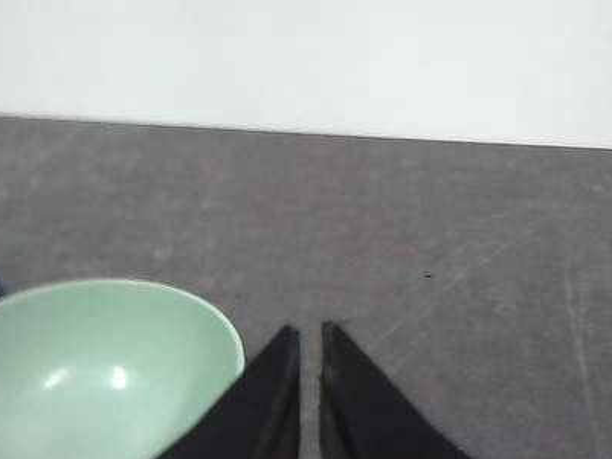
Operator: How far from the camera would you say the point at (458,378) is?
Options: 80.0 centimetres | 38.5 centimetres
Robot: 38.5 centimetres
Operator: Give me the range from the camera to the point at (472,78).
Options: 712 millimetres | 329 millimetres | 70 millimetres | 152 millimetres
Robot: 712 millimetres
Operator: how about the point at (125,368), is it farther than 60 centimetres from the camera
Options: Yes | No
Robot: No
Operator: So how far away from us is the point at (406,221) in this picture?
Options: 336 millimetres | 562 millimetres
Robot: 562 millimetres
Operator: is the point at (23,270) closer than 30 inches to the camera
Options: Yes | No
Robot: Yes
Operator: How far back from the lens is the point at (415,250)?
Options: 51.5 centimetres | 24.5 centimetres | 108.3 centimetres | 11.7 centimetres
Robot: 51.5 centimetres
